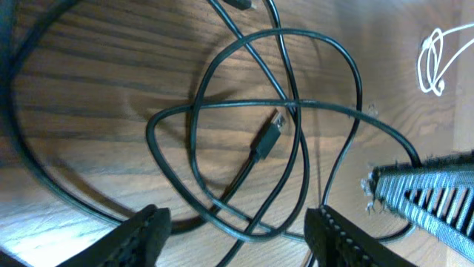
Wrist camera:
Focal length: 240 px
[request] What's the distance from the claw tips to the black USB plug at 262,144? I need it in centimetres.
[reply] 10.0 cm in a straight line.
